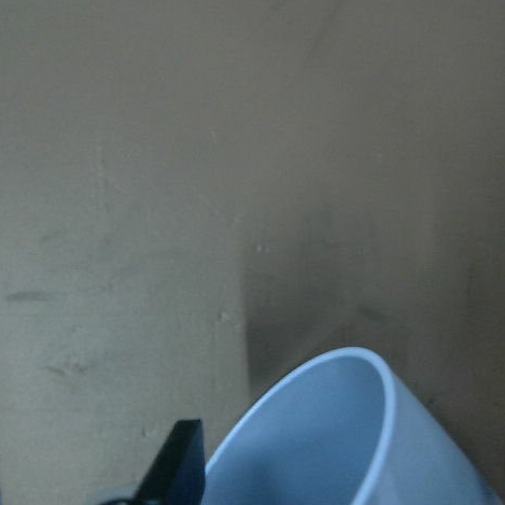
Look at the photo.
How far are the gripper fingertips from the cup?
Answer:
0.3 in.
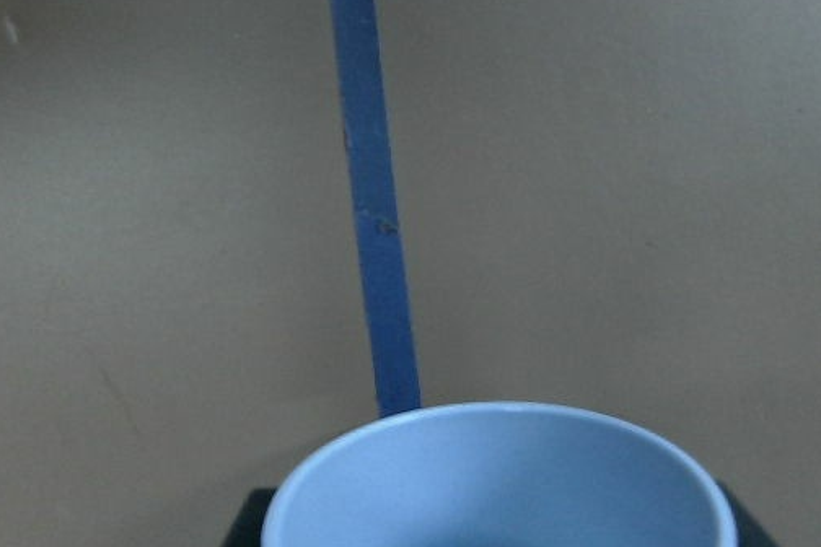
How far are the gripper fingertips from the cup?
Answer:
0.2 in.
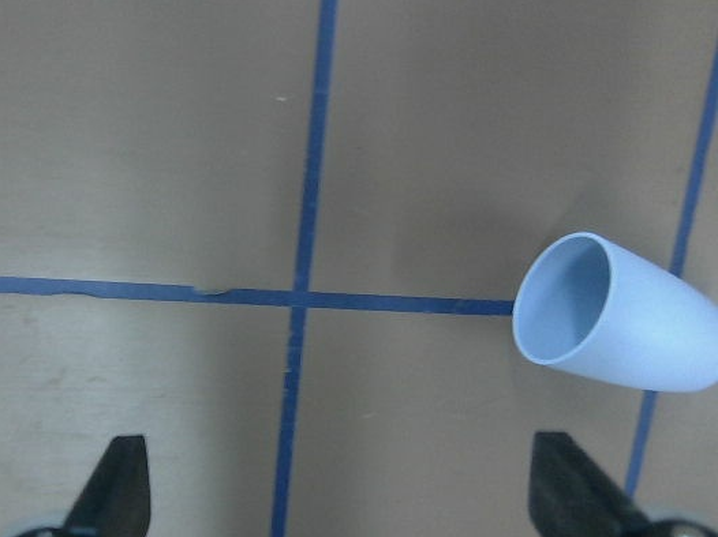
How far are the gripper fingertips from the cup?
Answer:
9.8 in.
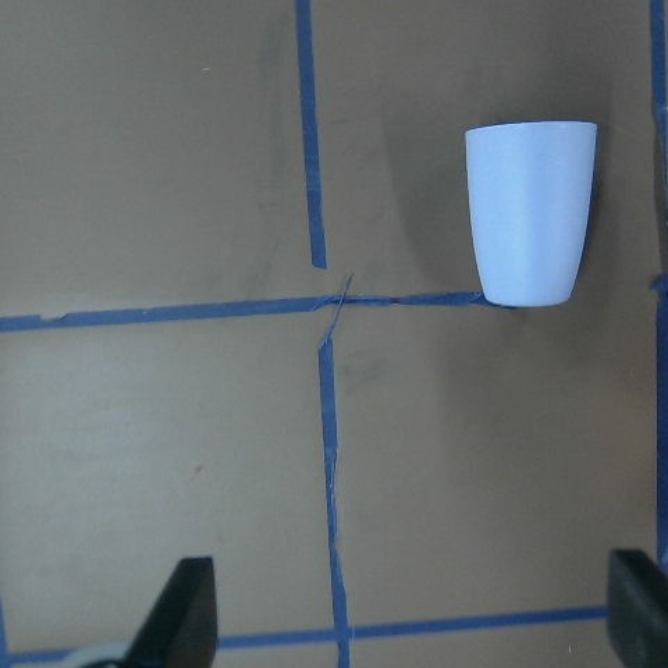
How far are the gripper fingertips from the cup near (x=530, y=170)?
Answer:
10.8 in.
